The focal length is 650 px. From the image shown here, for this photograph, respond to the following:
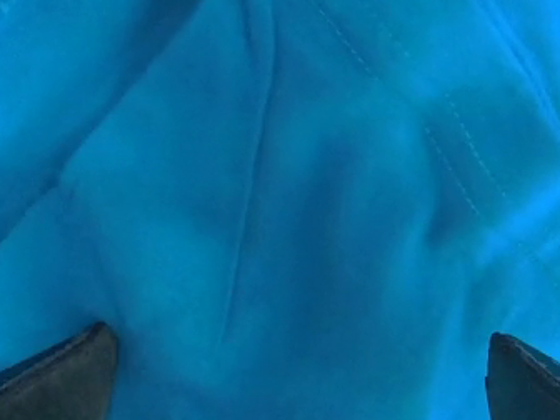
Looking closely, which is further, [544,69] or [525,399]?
[544,69]

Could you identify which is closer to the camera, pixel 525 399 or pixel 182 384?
pixel 525 399

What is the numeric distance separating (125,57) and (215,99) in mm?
19

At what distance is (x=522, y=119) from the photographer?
14.3 cm

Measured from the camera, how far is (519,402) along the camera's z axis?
11.9cm

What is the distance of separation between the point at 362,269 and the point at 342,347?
0.022 meters

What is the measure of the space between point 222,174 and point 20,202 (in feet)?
0.137

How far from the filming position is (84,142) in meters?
0.135

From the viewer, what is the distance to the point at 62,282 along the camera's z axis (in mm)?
145

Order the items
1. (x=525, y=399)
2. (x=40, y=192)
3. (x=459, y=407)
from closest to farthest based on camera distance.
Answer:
(x=525, y=399) < (x=40, y=192) < (x=459, y=407)

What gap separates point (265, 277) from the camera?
15.2 cm

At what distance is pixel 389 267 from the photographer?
15.1 cm

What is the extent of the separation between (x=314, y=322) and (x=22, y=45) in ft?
0.280

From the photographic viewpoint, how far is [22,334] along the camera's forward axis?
0.145 meters

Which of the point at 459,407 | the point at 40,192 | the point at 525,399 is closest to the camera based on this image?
the point at 525,399

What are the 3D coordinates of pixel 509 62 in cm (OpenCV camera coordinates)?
(4.8, -3.1, 13.7)

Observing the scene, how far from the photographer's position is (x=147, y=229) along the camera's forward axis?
0.462 ft

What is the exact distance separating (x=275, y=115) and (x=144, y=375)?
6.8 cm

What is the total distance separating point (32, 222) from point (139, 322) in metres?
0.031

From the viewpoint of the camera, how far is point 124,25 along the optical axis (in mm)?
126

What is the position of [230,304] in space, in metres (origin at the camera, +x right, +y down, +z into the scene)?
(-0.011, 0.022, 0.152)

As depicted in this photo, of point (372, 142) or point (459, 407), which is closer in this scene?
point (372, 142)

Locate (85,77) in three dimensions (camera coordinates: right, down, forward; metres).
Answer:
(-0.037, -0.025, 0.129)
